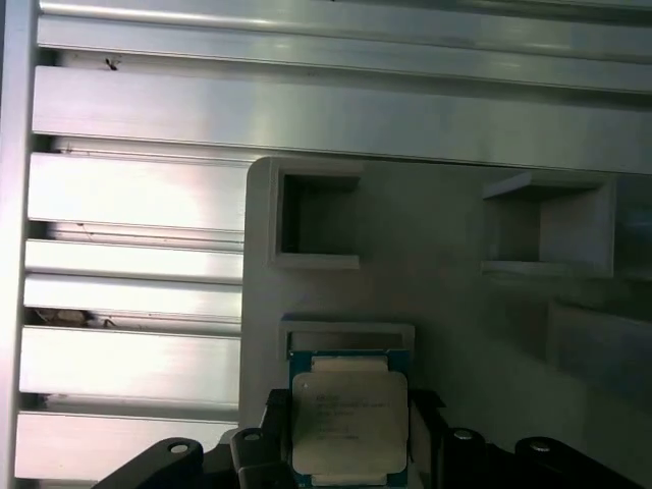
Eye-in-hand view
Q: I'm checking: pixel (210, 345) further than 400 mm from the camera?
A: nope
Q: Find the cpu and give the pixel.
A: (349, 423)
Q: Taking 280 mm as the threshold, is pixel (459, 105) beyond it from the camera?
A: nope
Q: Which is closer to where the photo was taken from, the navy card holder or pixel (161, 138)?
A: not found
